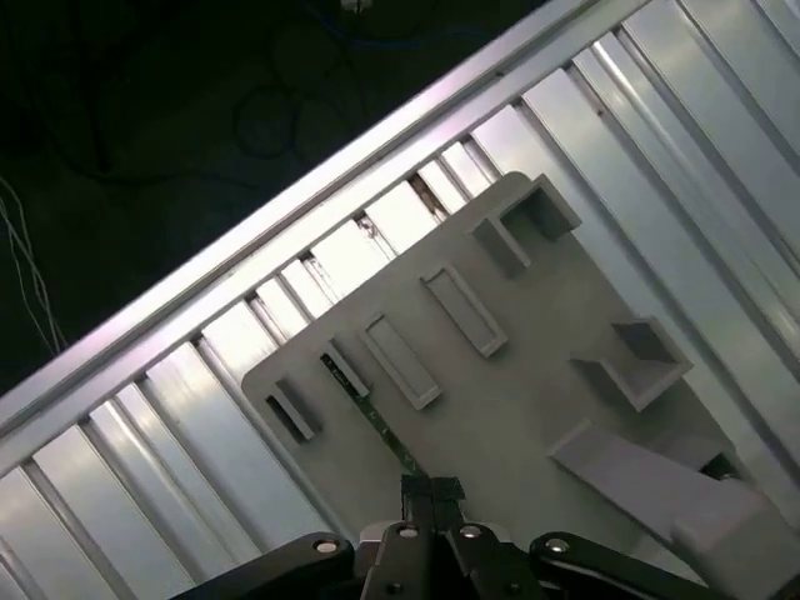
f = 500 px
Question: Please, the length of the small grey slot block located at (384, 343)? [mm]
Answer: 55

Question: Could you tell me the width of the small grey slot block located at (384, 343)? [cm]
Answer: 1.8

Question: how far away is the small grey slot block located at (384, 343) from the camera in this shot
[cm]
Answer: 27.5

